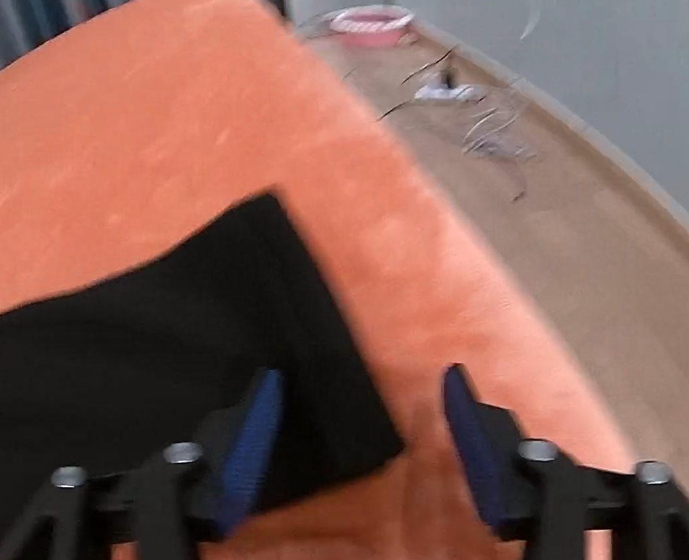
How much farther away does the spot at (76,206) sit than the spot at (148,237)?
About 3.8 cm
what depth is the spot at (324,483) at
About 13.4 cm
How far would I have to move to get from the spot at (102,324) to the spot at (56,412) in a straight line?
About 5.2 cm
